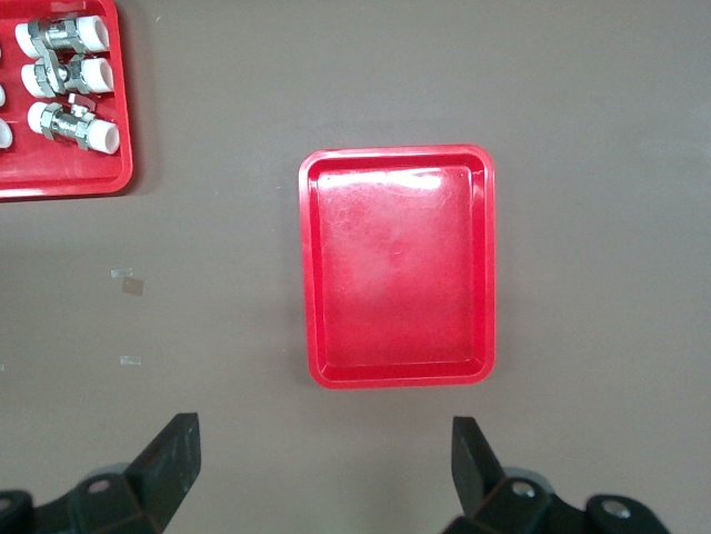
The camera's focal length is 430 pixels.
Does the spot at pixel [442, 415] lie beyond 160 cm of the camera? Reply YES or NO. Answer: NO
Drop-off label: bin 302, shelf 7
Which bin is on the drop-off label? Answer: The label says bin 302.
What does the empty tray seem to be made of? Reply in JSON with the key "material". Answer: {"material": "plastic"}
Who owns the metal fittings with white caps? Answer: The photo doesn't show who owns the fittings.
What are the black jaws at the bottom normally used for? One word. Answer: Gripping
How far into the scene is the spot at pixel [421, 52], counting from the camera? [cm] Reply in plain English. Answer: I'd estimate 59 cm.
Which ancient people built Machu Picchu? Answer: Machu Picchu was built by the Inca.
